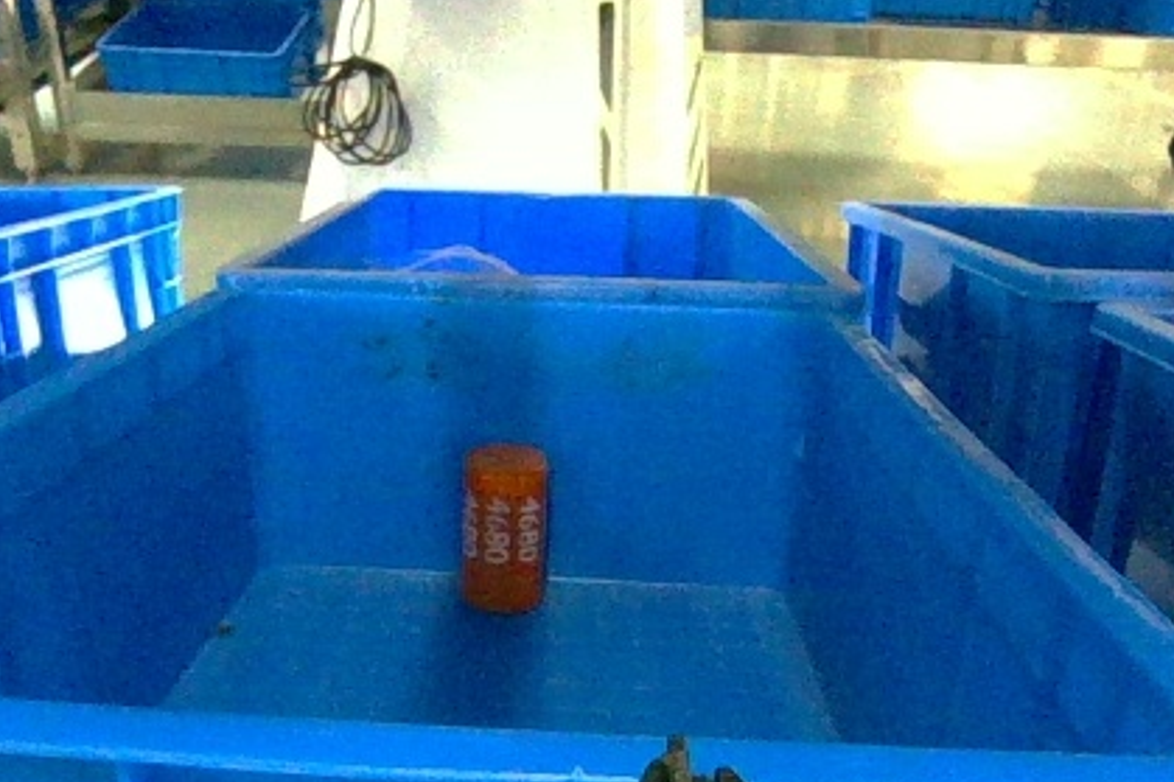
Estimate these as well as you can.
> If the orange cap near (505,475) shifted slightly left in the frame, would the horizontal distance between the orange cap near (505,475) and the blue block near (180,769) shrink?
yes
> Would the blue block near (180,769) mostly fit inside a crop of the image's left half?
yes
